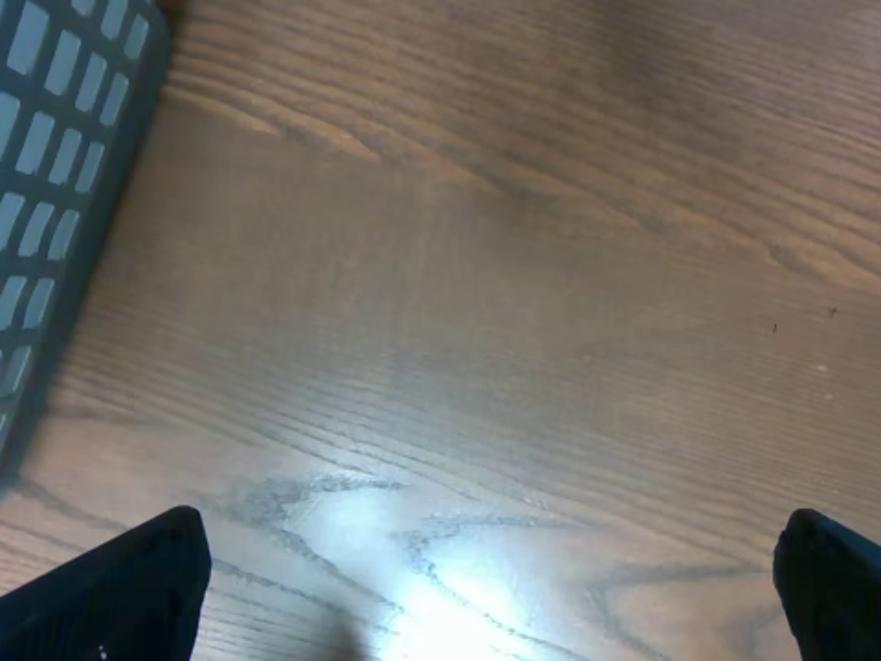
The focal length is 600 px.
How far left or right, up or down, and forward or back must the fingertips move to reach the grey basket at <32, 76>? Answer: Left: 18.5cm, up: 6.0cm, forward: 18.7cm.
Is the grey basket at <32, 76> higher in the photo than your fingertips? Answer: Yes.
